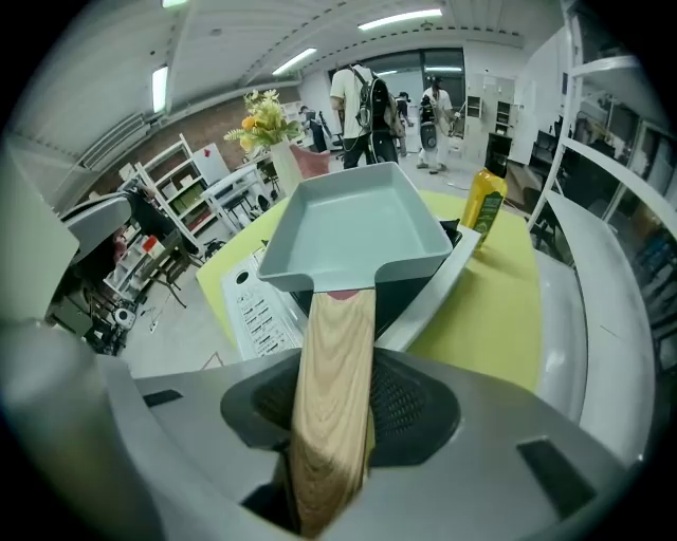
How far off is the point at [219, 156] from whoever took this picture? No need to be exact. 252 cm
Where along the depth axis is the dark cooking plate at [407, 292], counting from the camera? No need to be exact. 16 cm
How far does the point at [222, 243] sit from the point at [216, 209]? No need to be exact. 122 cm
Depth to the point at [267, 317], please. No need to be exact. 17 cm
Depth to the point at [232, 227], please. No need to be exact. 192 cm
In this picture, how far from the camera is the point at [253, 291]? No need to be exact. 19 cm
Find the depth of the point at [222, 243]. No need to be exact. 141 cm
